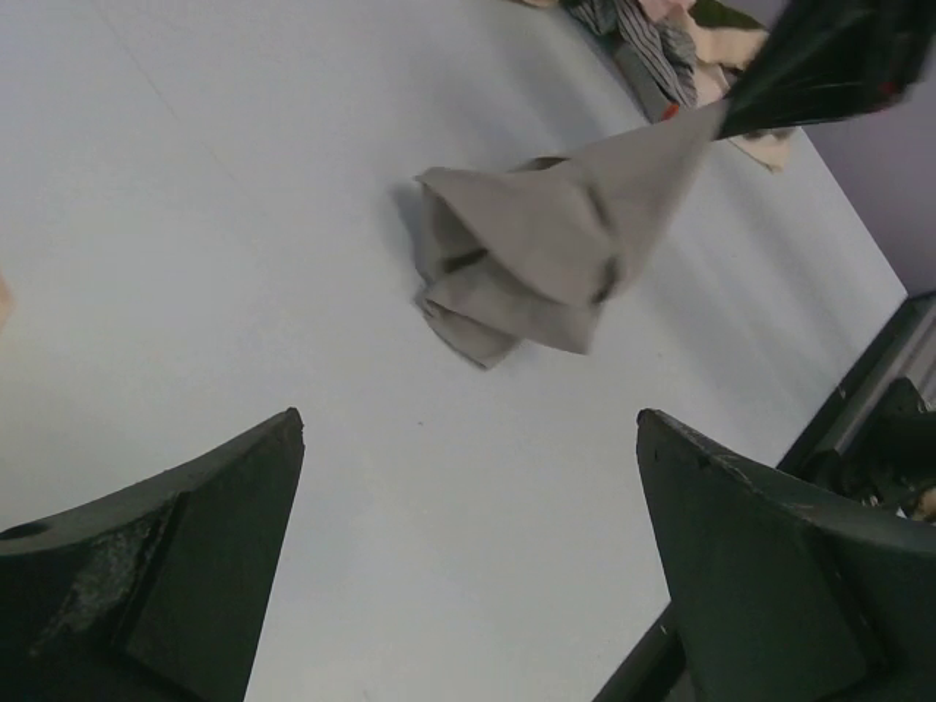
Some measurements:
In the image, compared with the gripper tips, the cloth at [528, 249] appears higher.
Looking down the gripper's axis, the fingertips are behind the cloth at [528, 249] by 6.9 inches.
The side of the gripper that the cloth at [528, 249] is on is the right.
